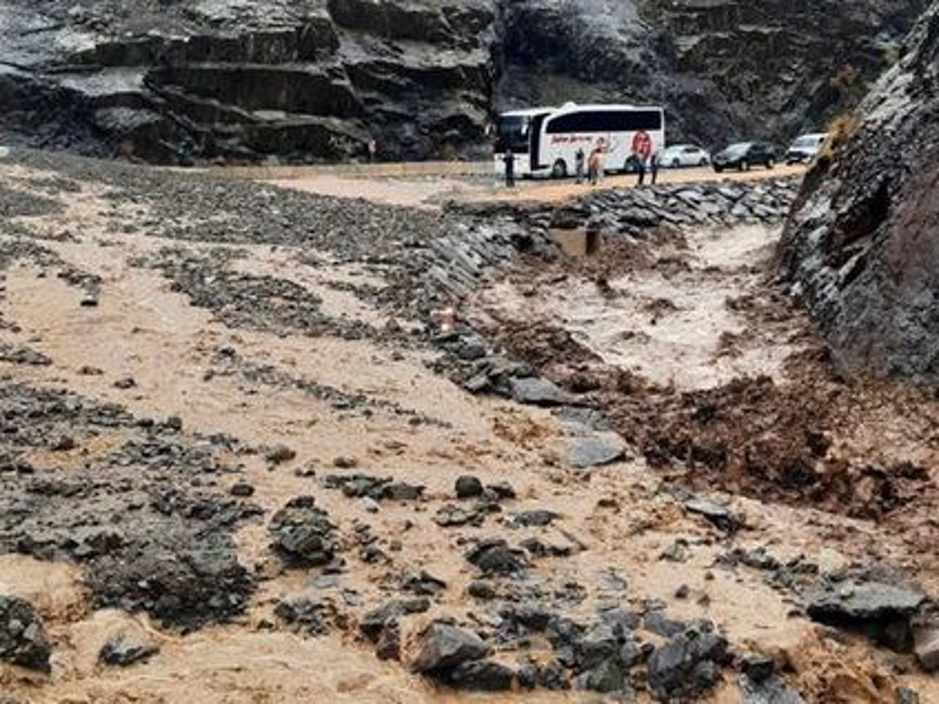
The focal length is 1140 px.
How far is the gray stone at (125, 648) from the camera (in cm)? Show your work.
Edges: (99, 659), (157, 640)
Physical size ~ 37.6 cm
Size in pixels = sqrt((157 - 99)**2 + (659 - 640)**2) = 61 px
Distance from the camera = focal length * physical size / size in pixels = 1140 * 37.6 / 61 = 702.7 cm
